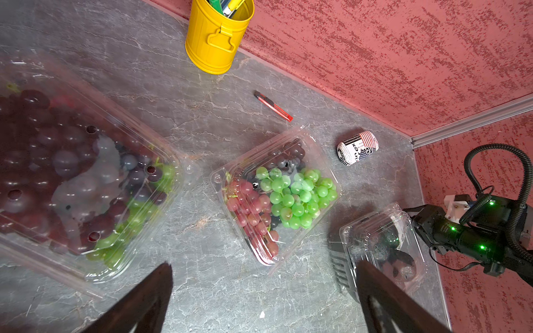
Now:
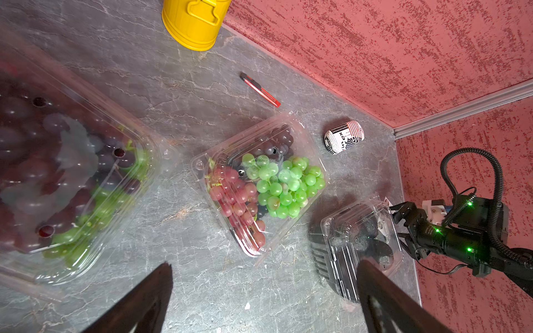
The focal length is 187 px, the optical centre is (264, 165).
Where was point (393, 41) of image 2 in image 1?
[404, 53]
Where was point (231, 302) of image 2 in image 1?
[246, 310]
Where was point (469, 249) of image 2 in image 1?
moved
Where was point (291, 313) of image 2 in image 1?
[306, 325]
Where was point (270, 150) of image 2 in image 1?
[282, 163]
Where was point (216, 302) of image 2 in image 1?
[232, 309]
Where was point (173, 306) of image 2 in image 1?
[193, 310]
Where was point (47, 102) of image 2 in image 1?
[96, 129]
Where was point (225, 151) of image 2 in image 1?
[241, 165]
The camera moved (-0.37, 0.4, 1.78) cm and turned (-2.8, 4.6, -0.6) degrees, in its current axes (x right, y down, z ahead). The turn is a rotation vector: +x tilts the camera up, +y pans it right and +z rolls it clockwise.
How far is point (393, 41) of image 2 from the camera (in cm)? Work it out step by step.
Same point in image 1: (404, 53)
Lens distortion: small, but non-square pixels can throw off triangulation
Depth ≈ 42.0 cm
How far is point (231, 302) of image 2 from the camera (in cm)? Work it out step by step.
Same point in image 1: (246, 310)
Lens distortion: small, but non-square pixels can throw off triangulation
Depth ≈ 27.8 cm
